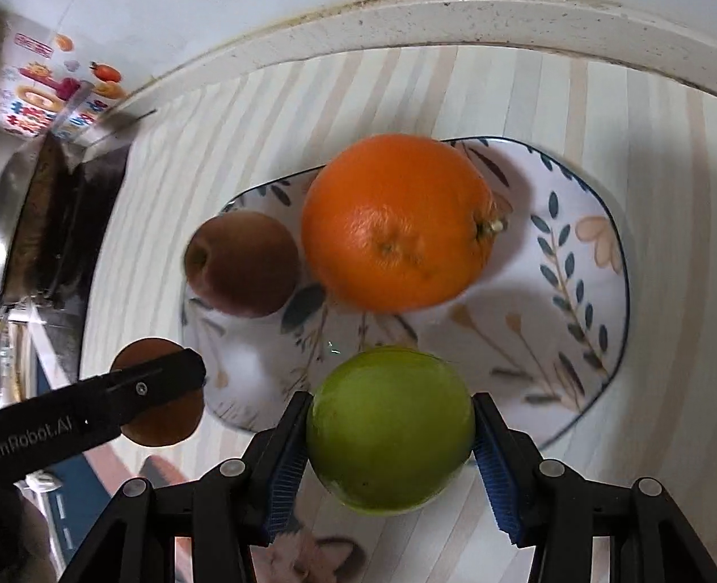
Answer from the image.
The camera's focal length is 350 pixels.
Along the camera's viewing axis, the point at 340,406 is 0.09m out.
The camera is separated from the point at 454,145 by 0.17m.
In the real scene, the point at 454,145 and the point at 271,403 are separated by 0.18m, point to point.
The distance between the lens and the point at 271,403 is 0.21m.
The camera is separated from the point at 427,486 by 0.08m.
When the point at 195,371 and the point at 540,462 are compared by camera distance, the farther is the point at 195,371.
